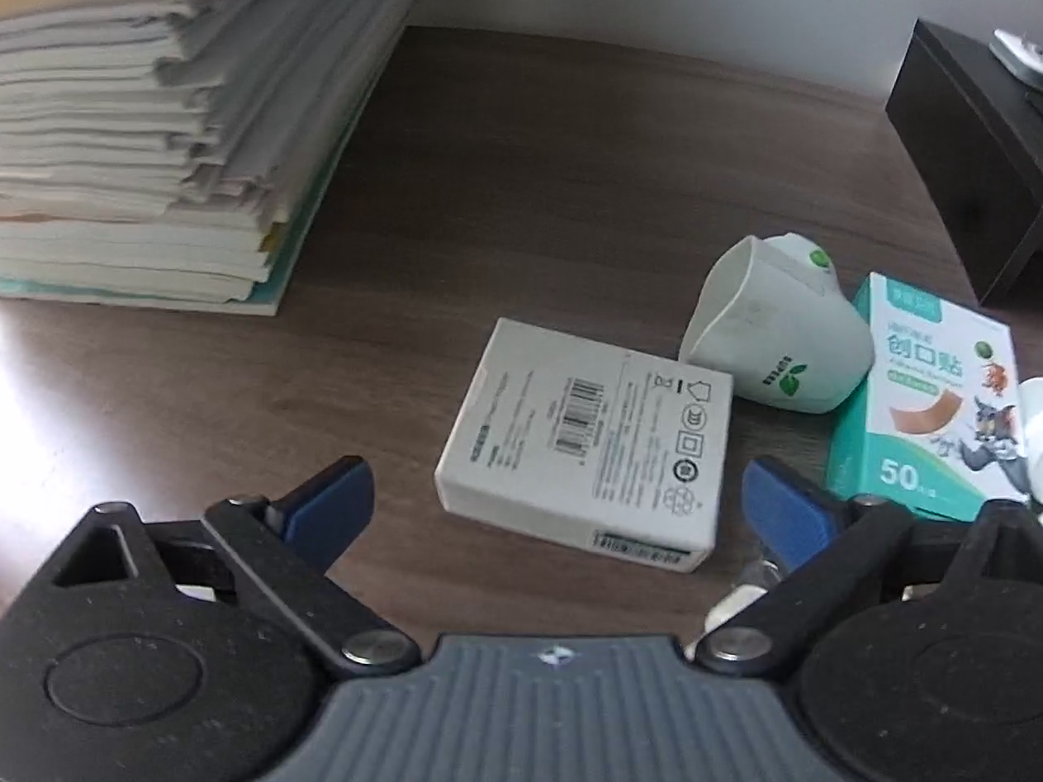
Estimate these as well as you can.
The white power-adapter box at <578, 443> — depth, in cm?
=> 16.6 cm.
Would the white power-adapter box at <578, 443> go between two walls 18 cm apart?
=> Yep.
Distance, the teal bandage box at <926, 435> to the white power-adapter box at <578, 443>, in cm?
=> 11.1 cm.
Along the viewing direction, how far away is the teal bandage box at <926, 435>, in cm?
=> 16.8 cm.
